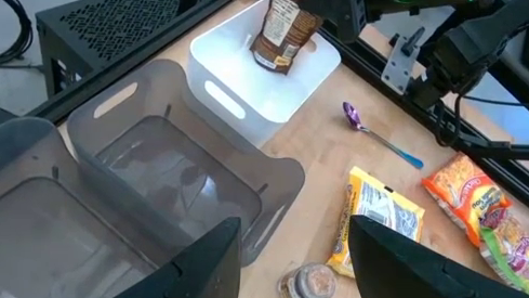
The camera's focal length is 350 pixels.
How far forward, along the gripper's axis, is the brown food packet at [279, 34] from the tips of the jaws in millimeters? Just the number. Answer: 420
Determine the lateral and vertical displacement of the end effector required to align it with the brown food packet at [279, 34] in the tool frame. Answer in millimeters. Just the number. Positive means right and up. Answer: [15, 62]
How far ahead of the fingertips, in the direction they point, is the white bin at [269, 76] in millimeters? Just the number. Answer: 443
